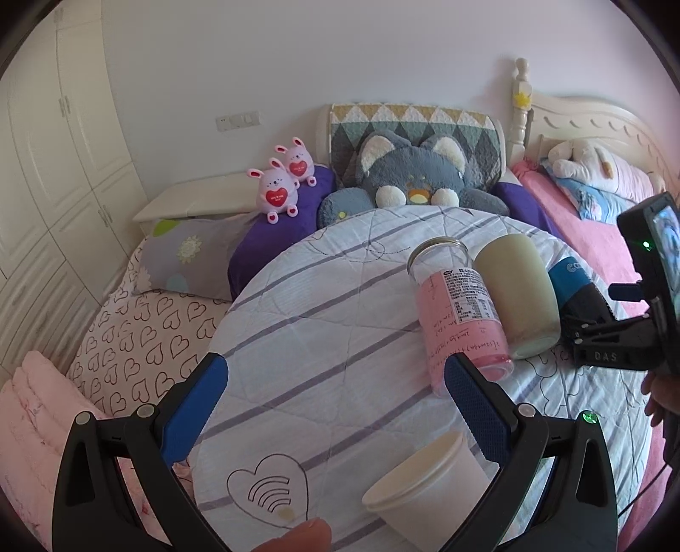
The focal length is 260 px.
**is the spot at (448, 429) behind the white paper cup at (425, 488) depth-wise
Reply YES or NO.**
YES

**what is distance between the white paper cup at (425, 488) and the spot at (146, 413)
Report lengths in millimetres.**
125

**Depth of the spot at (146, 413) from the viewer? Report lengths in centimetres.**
6.1

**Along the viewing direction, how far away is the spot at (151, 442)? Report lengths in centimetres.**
5.0

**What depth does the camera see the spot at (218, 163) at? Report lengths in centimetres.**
127.1

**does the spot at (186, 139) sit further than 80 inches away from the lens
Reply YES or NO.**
NO

